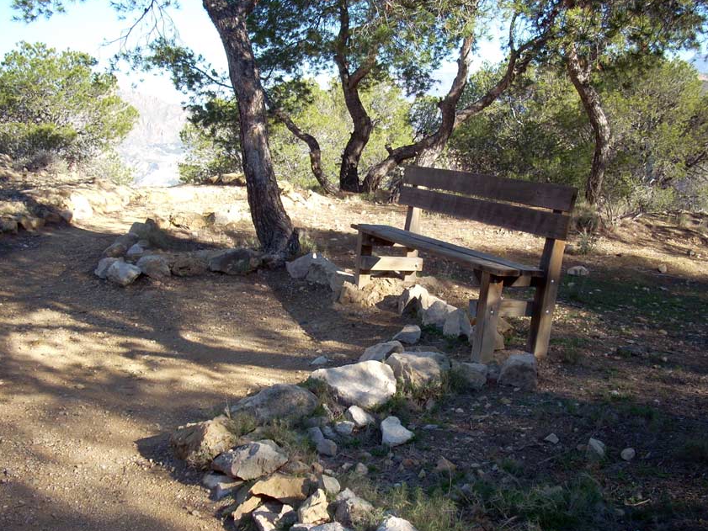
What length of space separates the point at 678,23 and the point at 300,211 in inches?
217

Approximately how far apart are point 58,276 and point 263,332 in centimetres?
251

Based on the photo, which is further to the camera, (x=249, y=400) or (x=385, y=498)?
(x=249, y=400)

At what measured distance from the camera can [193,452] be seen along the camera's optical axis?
3323 millimetres

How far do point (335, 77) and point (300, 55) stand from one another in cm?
568

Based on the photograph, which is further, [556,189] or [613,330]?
[613,330]

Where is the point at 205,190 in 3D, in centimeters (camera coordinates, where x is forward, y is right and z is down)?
(1098, -251, -127)

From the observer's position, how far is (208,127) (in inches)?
597

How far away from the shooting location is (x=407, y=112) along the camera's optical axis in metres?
20.1

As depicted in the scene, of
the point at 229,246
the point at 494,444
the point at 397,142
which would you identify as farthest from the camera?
the point at 397,142

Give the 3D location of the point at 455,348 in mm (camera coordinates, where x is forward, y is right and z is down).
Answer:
(4957, 784, 641)

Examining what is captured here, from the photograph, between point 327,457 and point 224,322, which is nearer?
point 327,457

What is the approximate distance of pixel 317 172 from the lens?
14.4 meters

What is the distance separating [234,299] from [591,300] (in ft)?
11.4

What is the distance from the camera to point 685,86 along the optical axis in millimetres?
11941

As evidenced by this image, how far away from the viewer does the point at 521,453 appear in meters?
3.37

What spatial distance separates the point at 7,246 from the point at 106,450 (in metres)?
4.87

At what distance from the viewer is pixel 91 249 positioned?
24.4ft

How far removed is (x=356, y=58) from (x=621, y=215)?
5.54m

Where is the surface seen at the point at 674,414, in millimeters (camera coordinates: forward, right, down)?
(3682, 1841, 855)

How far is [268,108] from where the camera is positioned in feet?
45.3

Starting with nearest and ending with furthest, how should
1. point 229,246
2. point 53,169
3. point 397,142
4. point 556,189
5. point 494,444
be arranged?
point 494,444
point 556,189
point 229,246
point 53,169
point 397,142

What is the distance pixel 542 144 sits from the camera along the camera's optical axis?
1450 cm
